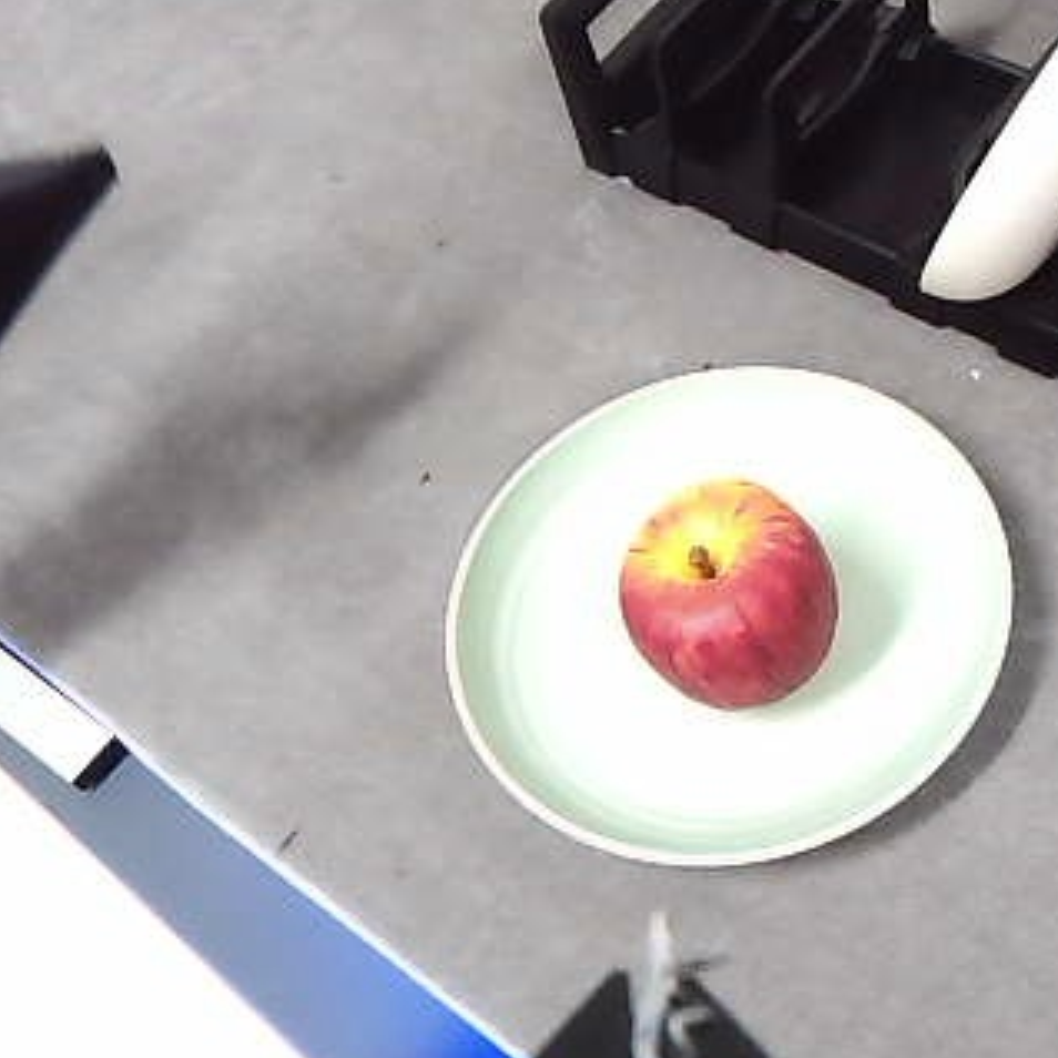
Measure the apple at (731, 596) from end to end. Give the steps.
Physical size: about 7.5 cm
Edges: (651, 516), (811, 676)
Size in pixels = sqrt((811 - 651)^2 + (676 - 516)^2) = 226 px
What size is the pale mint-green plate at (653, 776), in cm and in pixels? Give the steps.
Physical size: about 19.9 cm
Edges: (447, 615), (1009, 615)
Size in pixels = 1009 - 447 = 562 px
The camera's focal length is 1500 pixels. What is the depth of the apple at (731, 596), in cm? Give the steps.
Depth = focal length * physical size / size in pixels = 1500 * 7.5 / 226 = 49.8 cm
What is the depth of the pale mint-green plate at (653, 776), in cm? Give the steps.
Depth = focal length * physical size / size in pixels = 1500 * 19.9 / 562 = 53.1 cm
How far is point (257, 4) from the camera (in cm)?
75.5
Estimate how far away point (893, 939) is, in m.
0.485
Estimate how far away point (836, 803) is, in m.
0.495
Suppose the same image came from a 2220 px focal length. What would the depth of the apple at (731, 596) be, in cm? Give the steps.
Depth = focal length * physical size / size in pixels = 2220 * 7.5 / 226 = 73.7 cm
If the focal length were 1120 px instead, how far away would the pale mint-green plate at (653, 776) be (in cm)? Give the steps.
Depth = focal length * physical size / size in pixels = 1120 * 19.9 / 562 = 39.7 cm
